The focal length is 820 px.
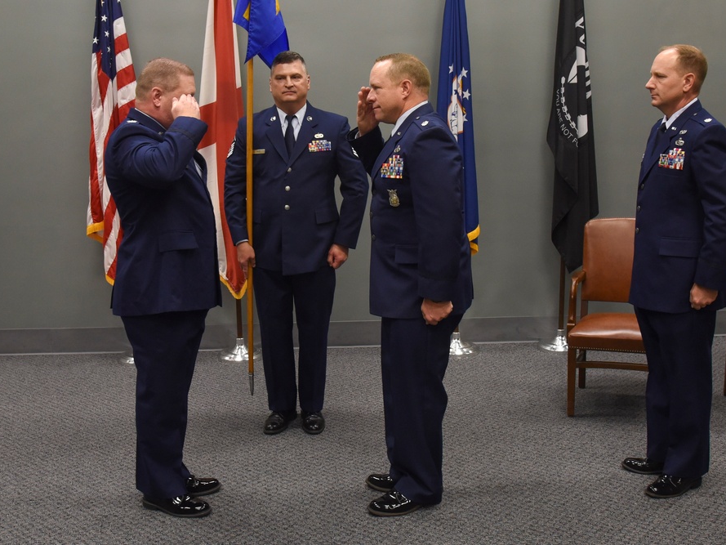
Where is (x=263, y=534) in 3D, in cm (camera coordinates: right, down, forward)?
(-32, 83, 259)

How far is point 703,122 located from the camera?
9.01 feet

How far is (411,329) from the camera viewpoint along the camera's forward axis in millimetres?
2619

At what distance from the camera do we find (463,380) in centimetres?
427

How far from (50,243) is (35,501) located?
229 centimetres

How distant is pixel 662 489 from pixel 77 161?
3571 mm

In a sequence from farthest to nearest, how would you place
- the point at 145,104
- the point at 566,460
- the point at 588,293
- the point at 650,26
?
the point at 650,26
the point at 588,293
the point at 566,460
the point at 145,104

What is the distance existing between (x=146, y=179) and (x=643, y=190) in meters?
1.71

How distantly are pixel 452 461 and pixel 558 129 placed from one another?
89.8 inches

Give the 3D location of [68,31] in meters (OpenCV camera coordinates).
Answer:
(-1.67, -1.37, 4.62)

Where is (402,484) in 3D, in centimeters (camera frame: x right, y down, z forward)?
(13, 71, 277)

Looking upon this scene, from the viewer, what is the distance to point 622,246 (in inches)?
159

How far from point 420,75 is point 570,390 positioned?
1728mm

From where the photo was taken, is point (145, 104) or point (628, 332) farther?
point (628, 332)

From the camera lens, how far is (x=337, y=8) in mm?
4713

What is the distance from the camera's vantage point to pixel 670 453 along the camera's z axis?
2926 mm

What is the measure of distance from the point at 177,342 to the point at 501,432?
1531 millimetres

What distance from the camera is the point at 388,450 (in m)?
2.82

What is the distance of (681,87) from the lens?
2803 mm

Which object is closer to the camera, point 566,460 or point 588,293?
point 566,460

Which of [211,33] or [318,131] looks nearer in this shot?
[318,131]

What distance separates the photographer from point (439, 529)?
8.56 ft

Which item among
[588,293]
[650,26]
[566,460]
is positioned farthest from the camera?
[650,26]
